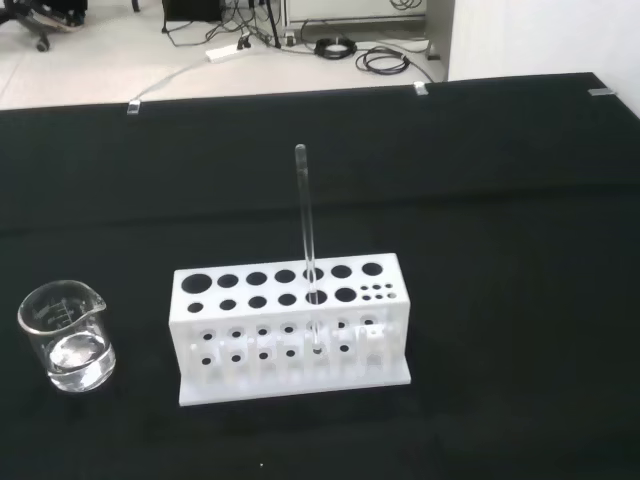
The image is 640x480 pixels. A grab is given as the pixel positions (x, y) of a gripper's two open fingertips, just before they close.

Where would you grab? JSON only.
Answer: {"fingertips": [[18, 345], [114, 306]]}

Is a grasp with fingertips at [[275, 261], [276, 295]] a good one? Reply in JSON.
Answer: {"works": false, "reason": "finger_hits_object"}

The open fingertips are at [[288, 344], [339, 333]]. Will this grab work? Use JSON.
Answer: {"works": false, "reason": "finger_hits_object"}

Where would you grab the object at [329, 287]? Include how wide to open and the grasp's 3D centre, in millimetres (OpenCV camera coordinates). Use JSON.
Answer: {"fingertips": [[284, 163], [287, 198]], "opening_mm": 52, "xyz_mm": [-31, -52, 519]}

